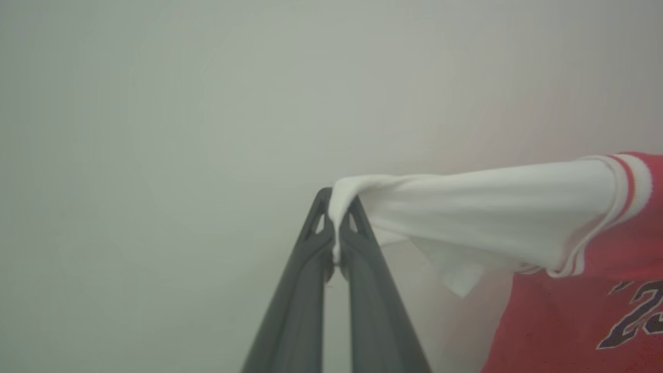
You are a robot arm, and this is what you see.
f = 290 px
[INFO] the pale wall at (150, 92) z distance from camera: 0.280 m
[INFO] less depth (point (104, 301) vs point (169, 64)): Point (169, 64)
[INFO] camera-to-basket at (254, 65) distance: Not in the image
